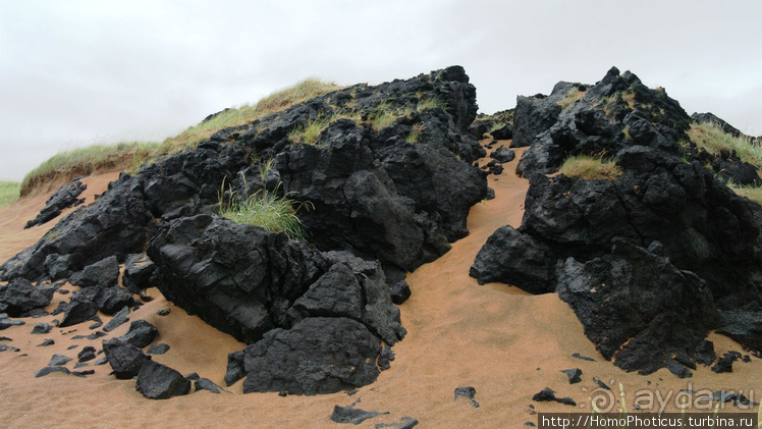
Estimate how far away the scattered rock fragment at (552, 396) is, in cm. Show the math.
Endpoints: (531, 397), (575, 403)
Actual span: about 38.3 cm
Span in the image = sqrt((575 - 531)^2 + (403 - 397)^2) = 44 px
Focal length: about 420 px
Depth = focal length * actual span / span in the image = 420 * 38.3 / 44 = 365.6 cm
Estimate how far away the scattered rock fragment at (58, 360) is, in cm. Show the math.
Endpoints: (50, 359), (71, 359)
Actual span: about 26.2 cm
Span in the image = 71 - 50 = 21 px
Depth = focal length * actual span / span in the image = 420 * 26.2 / 21 = 524.0 cm
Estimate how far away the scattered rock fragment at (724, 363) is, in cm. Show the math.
Endpoints: (735, 351), (719, 373)
Actual span: about 27.1 cm
Span in the image = sqrt((735 - 719)^2 + (373 - 351)^2) = 27 px
Depth = focal length * actual span / span in the image = 420 * 27.1 / 27 = 421.6 cm
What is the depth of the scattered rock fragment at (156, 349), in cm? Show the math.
Endpoints: (147, 349), (169, 348)
Actual span: about 28.6 cm
Span in the image = sqrt((169 - 147)^2 + (349 - 348)^2) = 22 px
Depth = focal length * actual span / span in the image = 420 * 28.6 / 22 = 546.0 cm
